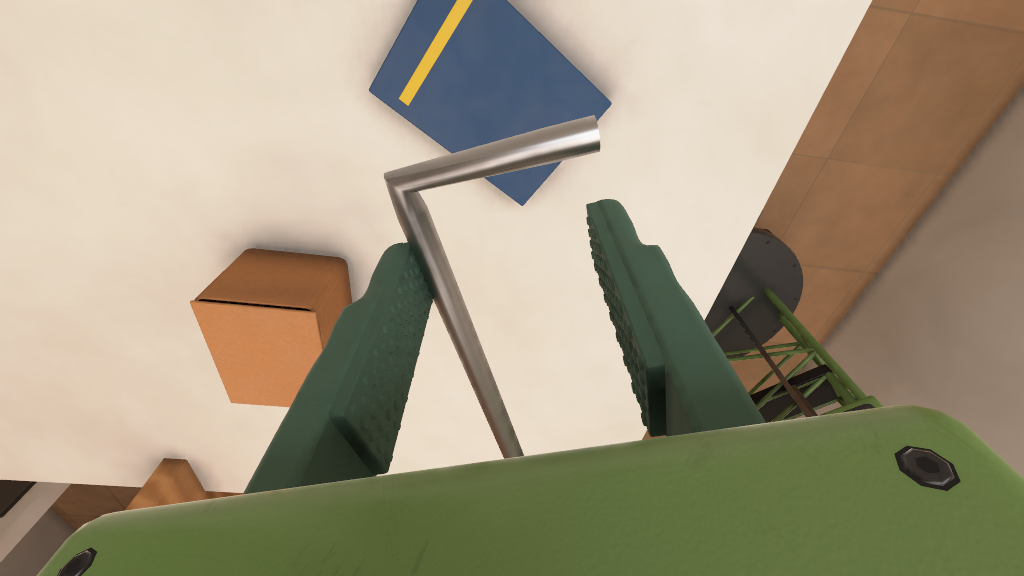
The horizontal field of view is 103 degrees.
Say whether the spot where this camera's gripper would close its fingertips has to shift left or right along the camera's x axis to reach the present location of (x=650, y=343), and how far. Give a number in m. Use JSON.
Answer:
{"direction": "right", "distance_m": 0.028}

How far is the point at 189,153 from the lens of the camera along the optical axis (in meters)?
0.420

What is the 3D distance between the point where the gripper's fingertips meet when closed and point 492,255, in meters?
0.350

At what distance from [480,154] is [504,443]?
13.4 cm

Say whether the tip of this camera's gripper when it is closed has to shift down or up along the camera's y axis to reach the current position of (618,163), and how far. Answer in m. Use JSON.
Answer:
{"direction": "up", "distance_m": 0.113}

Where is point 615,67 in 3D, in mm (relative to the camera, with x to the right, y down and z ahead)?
(96, -204, 377)

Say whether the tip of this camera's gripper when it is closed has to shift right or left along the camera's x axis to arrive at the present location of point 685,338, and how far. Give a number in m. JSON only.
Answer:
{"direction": "right", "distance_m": 0.033}

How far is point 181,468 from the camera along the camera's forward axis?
2.373 ft

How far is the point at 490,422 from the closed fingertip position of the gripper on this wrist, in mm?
86

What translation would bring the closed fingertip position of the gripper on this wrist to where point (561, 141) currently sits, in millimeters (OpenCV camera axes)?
(16, -22, -35)

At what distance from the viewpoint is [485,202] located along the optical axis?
1.488ft

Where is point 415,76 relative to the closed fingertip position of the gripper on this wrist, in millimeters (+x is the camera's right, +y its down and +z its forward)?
(-82, -168, 213)

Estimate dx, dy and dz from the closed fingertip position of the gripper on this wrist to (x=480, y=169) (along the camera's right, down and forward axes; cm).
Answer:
(-0.6, -1.6, -3.1)

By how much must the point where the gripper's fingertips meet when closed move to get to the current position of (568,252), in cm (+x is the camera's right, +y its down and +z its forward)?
(7.0, -2.5, 34.7)

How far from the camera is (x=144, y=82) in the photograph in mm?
381

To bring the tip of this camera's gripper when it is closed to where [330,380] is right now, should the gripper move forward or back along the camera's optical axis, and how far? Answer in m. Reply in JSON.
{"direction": "back", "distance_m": 0.059}

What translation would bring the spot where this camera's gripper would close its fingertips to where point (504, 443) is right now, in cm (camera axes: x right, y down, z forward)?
(-0.1, 9.0, 4.5)

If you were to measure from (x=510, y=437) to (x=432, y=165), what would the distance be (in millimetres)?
130

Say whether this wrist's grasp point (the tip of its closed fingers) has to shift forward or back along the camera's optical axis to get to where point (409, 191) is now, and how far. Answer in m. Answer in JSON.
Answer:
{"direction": "back", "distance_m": 0.028}
